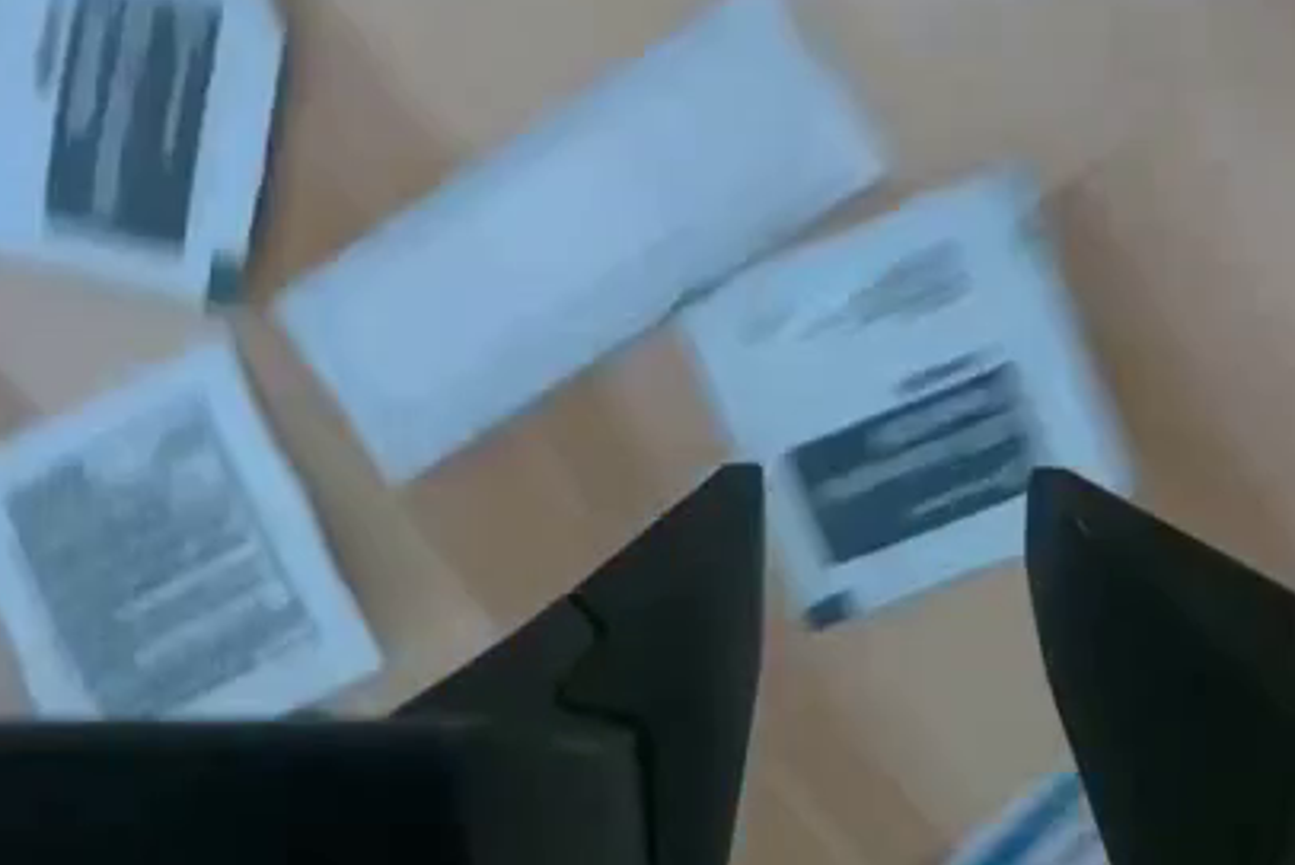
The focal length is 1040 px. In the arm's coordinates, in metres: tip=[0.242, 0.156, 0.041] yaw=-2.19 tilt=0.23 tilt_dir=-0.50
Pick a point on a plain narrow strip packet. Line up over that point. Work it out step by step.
Plain narrow strip packet: at (582, 228)
Spot straight below the gripper: (885, 438)
Error right in the image ≈ -0.041 m
Error up in the image ≈ 0.028 m
Image right, in the arm's axes = (cos(yaw), sin(yaw)) = (cos(-2.19), sin(-2.19)) = (-0.580, -0.814)
Image up, in the arm's axes = (-sin(yaw), cos(yaw)) = (0.814, -0.580)
Move = error right * image right + error up * image up = -0.041 * (-0.580, -0.814) + 0.028 * (0.814, -0.580) = (0.047, 0.017) m
Target = tip + move = (0.242, 0.156) + (0.047, 0.017) = (0.289, 0.173) m
Length of the move = sqrt(0.047^2 + 0.017^2) = 0.050 m
Lined up to begin with (within 0.02 m)? 0.050 >= 0.02, so no
